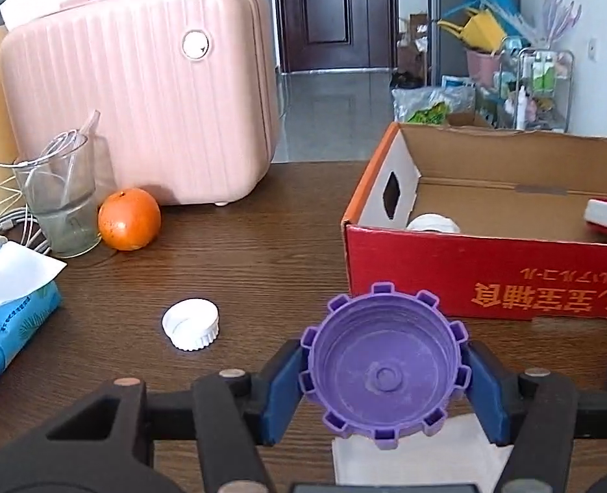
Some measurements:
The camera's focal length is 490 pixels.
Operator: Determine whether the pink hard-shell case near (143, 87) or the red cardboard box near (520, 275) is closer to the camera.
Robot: The red cardboard box
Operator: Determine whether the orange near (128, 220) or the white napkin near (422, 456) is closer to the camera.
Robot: The white napkin
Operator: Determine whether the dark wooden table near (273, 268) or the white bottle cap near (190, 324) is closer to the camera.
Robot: The white bottle cap
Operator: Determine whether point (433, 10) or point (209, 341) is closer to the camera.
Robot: Point (209, 341)
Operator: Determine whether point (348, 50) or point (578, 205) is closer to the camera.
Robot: Point (578, 205)
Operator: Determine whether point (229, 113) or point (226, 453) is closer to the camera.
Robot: Point (226, 453)
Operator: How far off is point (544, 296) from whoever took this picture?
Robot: 29.3 centimeters
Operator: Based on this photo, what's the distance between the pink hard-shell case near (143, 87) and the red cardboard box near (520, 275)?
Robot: 37.5 centimeters
